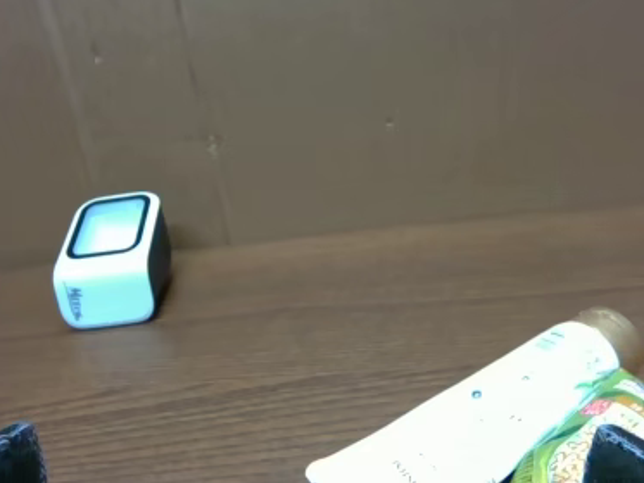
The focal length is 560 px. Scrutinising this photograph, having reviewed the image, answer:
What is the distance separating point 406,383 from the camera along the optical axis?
39.0cm

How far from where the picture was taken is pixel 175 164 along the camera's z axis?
62.5 cm

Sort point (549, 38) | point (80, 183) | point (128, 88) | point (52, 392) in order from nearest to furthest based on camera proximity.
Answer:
point (52, 392) → point (549, 38) → point (128, 88) → point (80, 183)

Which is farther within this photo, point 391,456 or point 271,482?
point 271,482

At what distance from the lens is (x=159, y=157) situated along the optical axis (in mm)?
624

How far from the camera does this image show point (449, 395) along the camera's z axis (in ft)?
1.063

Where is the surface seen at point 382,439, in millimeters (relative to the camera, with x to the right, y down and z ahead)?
(34, 110, 310)

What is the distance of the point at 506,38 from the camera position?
1.790 ft

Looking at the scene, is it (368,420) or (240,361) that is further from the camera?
(240,361)

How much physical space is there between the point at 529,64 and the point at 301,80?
226mm

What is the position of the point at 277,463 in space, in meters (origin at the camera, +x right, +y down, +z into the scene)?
(-0.027, 0.135, 0.339)

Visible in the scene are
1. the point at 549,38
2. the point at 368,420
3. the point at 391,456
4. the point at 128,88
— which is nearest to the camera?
the point at 391,456

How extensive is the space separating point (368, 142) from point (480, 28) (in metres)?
0.154

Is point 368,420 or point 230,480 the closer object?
point 230,480

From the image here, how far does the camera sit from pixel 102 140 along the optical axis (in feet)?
2.034

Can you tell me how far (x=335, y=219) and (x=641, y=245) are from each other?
305 mm

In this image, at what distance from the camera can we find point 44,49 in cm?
58.1

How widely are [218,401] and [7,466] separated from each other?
0.329 metres

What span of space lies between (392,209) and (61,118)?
381 mm

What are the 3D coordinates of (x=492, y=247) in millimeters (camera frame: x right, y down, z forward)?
(169, 6, 557)

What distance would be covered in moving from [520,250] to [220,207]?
32.8cm

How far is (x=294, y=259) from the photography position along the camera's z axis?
593 millimetres

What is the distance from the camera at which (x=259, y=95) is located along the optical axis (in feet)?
1.923
